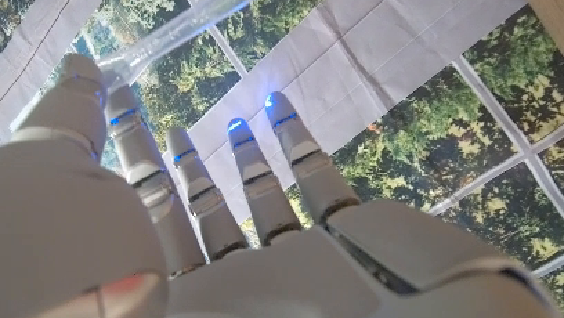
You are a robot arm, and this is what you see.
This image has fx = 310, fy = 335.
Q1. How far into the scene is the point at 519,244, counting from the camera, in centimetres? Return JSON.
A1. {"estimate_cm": 42.1}

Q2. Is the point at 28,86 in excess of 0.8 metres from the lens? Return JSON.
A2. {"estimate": false}

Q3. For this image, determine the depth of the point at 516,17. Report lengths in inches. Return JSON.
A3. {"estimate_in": 15.6}

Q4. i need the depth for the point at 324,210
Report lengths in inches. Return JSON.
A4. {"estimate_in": 4.5}

